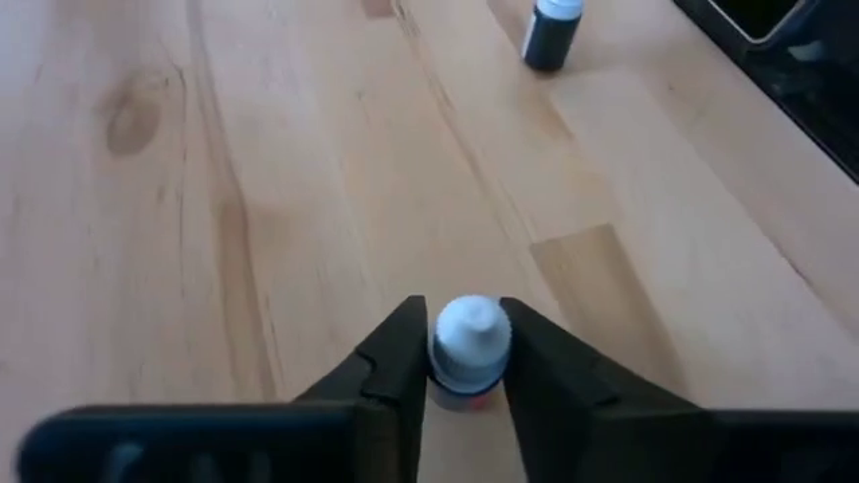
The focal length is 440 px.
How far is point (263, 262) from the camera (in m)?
0.136
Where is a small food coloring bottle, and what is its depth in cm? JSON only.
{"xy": [469, 345], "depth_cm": 8.5}
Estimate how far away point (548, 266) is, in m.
0.144
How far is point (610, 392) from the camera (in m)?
0.063
